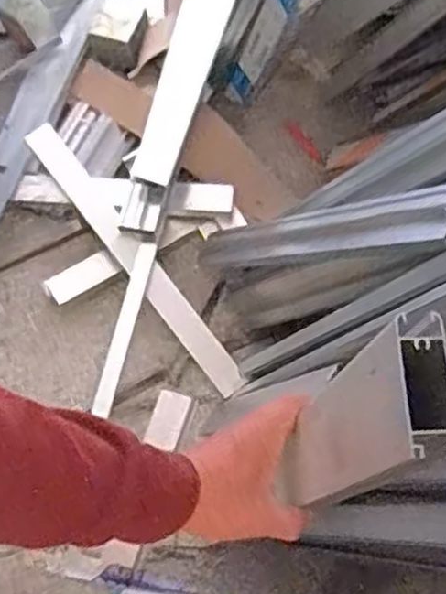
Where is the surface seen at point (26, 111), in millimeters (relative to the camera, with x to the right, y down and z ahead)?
(-364, -342, 1416)

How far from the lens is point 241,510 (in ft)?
1.584

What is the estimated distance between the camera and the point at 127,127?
4.502ft

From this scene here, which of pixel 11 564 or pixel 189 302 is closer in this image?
pixel 11 564

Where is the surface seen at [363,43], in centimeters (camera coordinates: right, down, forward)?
(24.6, -44.1, 132.2)

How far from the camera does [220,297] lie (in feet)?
4.217

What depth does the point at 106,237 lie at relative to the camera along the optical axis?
4.151ft

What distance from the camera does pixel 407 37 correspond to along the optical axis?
3.962 ft

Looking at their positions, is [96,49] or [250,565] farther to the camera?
[96,49]

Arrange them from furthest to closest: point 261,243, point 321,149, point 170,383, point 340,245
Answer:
1. point 321,149
2. point 170,383
3. point 261,243
4. point 340,245

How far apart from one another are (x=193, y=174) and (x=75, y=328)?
1.115 feet

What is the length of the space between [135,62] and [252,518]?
1.105 meters

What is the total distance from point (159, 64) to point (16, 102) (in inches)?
10.95

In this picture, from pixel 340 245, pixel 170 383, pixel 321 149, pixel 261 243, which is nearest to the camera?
pixel 340 245

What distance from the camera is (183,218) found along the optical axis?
4.284ft

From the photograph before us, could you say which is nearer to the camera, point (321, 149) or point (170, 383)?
point (170, 383)

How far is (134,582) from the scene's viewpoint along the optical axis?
1.124 metres

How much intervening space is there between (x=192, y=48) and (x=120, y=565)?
0.953m

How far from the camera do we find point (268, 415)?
0.518 m

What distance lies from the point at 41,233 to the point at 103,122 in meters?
0.238

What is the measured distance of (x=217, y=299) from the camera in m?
1.289

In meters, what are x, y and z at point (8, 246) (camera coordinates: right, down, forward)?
(-0.378, -0.087, 1.329)

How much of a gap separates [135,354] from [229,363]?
0.520 ft
